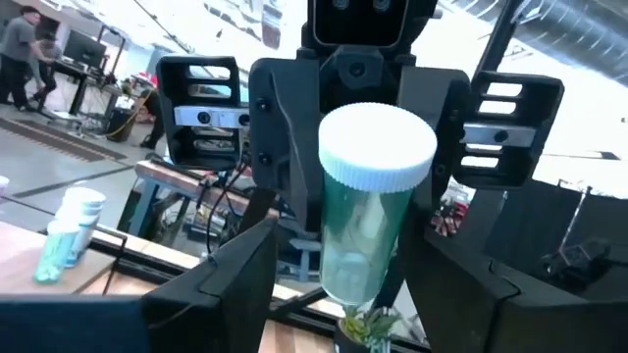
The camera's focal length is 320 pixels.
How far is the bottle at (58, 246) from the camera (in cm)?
32.5
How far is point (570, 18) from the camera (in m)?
2.388
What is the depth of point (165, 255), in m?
0.775
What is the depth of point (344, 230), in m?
0.089
